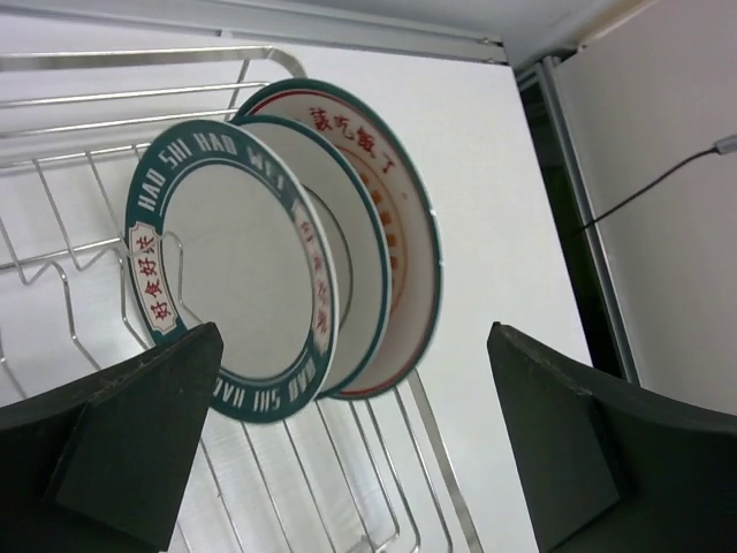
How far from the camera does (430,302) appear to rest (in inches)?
8.90

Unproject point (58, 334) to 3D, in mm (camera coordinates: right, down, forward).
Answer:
(-206, 38, 292)

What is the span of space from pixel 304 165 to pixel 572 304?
48.2 centimetres

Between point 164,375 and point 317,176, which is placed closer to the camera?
point 164,375

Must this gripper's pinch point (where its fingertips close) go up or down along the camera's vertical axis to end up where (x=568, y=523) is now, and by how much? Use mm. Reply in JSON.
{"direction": "down", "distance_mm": 32}

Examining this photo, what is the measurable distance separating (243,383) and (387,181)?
0.14 metres

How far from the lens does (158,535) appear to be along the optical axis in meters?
0.10

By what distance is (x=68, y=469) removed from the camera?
0.244 feet

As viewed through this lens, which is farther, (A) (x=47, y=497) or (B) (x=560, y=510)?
(B) (x=560, y=510)

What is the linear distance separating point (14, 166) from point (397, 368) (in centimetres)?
28.1

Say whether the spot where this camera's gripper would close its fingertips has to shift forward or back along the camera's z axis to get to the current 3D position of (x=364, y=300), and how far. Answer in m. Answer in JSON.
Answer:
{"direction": "forward", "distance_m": 0.098}

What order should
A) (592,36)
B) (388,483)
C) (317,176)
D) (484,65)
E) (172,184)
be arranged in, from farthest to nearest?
(592,36), (484,65), (388,483), (172,184), (317,176)

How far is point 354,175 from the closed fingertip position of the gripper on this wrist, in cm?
10.9

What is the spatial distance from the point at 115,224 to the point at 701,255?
76.3cm

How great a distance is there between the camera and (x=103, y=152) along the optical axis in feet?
1.06

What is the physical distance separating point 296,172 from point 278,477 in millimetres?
241

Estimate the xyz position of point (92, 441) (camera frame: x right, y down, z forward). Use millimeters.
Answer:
(-51, 30, 81)

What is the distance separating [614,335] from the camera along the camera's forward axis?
30.47 inches

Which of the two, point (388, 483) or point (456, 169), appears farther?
point (456, 169)

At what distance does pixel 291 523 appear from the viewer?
1.160 ft

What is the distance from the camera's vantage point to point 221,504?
0.33 meters

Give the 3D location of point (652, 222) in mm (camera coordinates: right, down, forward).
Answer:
(449, -87, 718)

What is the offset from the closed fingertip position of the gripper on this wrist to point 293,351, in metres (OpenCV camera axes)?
(-0.036, 0.021, 0.091)

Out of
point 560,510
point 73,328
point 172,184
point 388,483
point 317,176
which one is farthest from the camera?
point 388,483

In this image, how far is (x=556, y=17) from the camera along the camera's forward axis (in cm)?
69.3

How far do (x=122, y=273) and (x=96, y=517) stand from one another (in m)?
0.27

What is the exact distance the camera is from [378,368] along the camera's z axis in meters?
0.25
